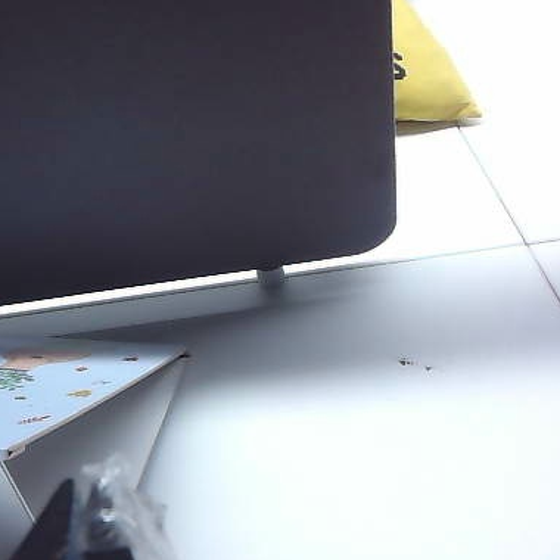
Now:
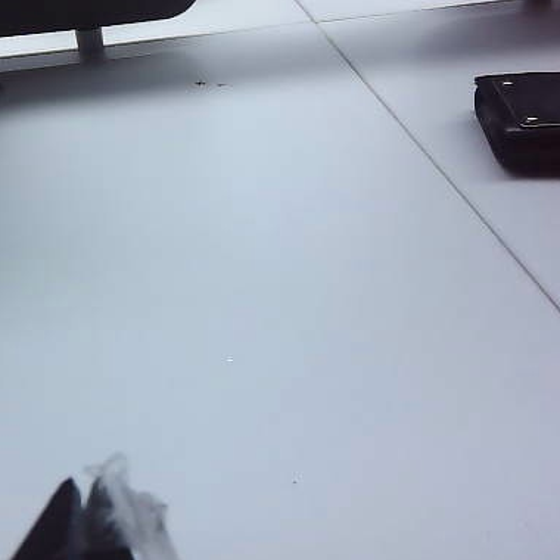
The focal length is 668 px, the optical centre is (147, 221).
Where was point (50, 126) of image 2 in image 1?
[248, 428]
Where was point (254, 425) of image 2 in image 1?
out of view
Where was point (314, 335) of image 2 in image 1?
out of view
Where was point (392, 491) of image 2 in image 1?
out of view
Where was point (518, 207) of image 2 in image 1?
out of view
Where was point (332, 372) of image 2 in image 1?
out of view
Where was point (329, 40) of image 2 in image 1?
[550, 282]
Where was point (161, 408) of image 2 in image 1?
out of view
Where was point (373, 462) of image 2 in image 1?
out of view
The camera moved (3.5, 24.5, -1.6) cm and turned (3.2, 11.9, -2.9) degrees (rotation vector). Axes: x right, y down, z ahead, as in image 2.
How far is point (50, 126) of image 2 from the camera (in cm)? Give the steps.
In image 1: (248, 428)
Lens distortion: small
Without the rotation = (248, 428) rotated by (-3.2, -11.9, 2.9) degrees = (97, 469)
Parallax in y = 469 - 126 = 343 px
Pixels from centre = 469 - 221 = 248 px
Depth = (focal length × move down - pixels from centre × move ahead) / parallax = (668 × 24.5 - 248 × (-1.6)) / 343 = (16366 - (-396.8)) / 343 = 16762.8 / 343 = 48.9 cm
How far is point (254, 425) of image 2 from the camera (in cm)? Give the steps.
In image 1: out of view, so can't triangulate
Depth ≈ 25.8 cm
